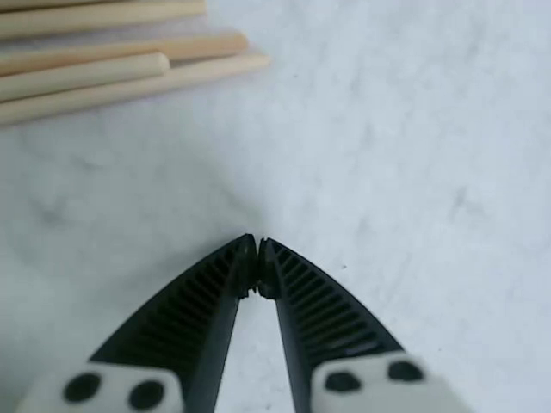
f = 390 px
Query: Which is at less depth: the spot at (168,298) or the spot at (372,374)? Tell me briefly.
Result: That's the spot at (372,374).
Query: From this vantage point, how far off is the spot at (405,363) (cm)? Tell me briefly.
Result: The spot at (405,363) sits about 8.2 cm away.
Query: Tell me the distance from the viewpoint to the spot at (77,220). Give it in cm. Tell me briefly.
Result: Close to 12.8 cm.
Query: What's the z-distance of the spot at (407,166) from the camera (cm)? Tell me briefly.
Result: The spot at (407,166) sits about 16.3 cm away.
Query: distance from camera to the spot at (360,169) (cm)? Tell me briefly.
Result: About 15.7 cm.
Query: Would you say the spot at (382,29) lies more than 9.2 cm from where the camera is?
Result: Yes.
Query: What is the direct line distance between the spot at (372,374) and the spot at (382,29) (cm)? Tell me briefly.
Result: Just about 12.6 cm.
